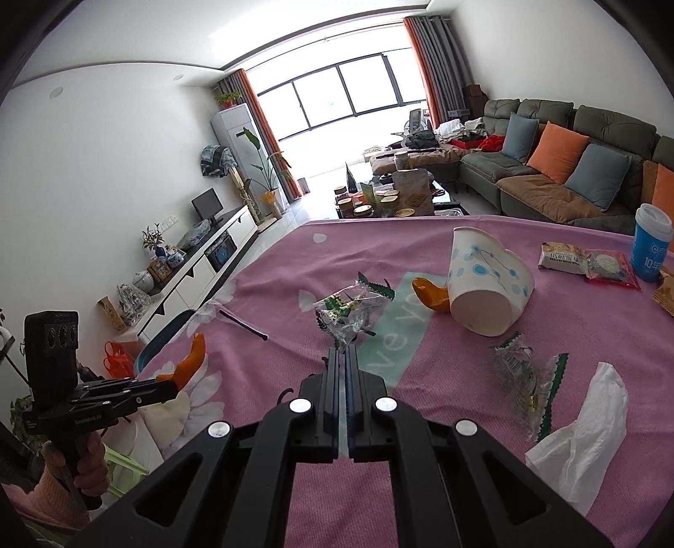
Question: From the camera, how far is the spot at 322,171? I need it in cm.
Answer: 439.4 cm

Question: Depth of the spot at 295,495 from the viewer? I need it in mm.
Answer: 131 mm

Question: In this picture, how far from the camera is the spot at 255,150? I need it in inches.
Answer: 113.5 in

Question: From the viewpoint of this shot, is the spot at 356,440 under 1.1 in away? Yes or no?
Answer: No

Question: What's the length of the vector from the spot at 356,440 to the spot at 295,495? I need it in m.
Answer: 0.118 m

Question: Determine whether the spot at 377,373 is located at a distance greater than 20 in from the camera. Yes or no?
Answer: No

